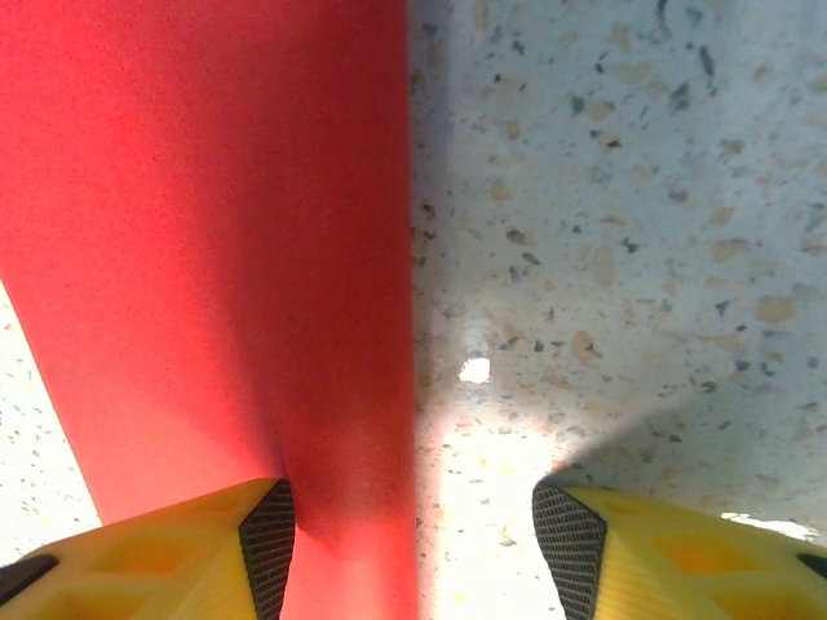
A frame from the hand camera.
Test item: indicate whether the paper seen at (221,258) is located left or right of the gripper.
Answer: left
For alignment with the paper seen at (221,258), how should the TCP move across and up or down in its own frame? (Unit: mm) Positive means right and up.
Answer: (-33, 44)
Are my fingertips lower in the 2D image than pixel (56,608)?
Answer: no
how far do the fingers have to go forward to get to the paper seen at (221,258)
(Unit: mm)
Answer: 10
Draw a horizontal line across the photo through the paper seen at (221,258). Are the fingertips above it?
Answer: no
